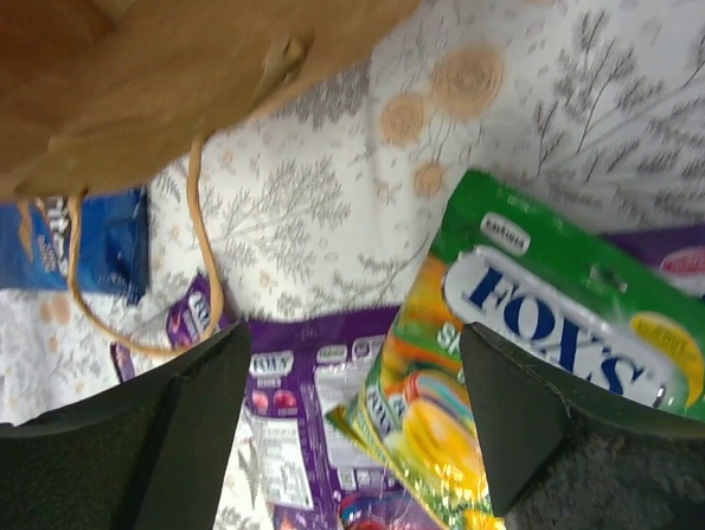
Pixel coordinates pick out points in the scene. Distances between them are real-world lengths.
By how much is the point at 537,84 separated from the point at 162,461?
230 millimetres

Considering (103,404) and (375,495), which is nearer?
(103,404)

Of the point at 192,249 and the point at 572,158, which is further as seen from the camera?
the point at 192,249

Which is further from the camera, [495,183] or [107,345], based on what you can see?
[107,345]

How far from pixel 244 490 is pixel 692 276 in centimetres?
35.0

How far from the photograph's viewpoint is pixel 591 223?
221 mm

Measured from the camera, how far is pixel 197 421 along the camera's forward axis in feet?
0.33

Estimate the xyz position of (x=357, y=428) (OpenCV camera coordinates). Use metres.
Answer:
(0.003, 0.090, 0.251)

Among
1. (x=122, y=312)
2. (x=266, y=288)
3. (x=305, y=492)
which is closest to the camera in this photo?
(x=305, y=492)

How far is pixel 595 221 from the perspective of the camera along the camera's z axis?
0.22 m

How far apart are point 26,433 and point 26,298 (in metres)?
0.62

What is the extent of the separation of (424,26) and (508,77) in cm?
5.8

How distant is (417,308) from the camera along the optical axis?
22.4 centimetres

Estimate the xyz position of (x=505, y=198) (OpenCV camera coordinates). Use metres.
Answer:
(0.068, -0.029, 0.206)

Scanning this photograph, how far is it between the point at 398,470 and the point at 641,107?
20.7 centimetres

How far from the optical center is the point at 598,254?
0.19m

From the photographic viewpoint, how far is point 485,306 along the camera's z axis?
0.671 feet

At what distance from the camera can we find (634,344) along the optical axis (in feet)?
0.59

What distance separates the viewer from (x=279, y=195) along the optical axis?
12.88 inches

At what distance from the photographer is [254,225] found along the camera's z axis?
34.3 cm

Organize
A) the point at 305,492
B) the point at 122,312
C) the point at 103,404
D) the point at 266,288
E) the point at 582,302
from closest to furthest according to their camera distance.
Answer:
the point at 103,404
the point at 582,302
the point at 305,492
the point at 266,288
the point at 122,312

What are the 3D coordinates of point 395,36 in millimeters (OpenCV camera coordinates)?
(25, -132, 269)

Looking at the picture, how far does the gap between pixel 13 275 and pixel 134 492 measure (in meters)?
0.59
